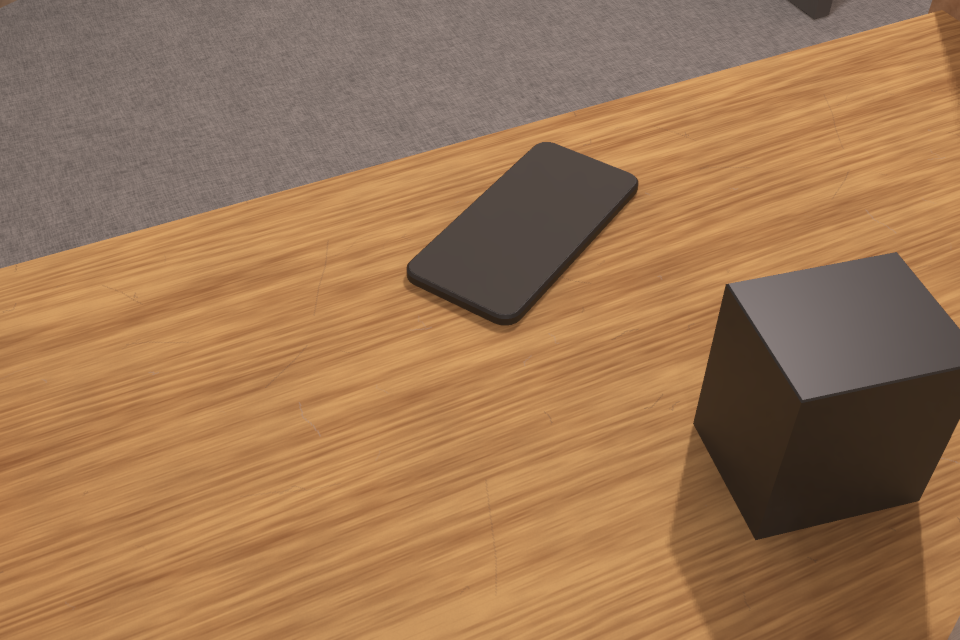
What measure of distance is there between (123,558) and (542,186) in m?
0.33

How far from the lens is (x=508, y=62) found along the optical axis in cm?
190.3

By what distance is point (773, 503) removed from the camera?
48.6 centimetres

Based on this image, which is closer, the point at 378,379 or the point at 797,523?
the point at 797,523

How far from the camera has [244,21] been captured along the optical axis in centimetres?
198.8

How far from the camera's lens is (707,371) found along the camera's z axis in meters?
0.52

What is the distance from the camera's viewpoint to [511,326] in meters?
0.60

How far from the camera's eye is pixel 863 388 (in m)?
0.44

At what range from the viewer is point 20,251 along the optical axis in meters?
1.54

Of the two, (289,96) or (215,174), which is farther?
(289,96)

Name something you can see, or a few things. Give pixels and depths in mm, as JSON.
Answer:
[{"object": "box", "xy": [829, 392], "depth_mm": 441}]

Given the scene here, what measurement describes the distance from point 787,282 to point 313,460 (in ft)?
0.78

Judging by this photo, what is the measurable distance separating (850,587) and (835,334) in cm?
11.6

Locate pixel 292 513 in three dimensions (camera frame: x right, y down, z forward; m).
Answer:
(-0.087, 0.090, 0.513)

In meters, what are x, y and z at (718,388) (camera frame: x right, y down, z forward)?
(0.111, 0.032, 0.515)

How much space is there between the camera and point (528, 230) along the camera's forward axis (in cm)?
64.7

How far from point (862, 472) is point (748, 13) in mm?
1701

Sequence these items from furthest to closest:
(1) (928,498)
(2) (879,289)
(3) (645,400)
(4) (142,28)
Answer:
(4) (142,28) → (3) (645,400) → (1) (928,498) → (2) (879,289)
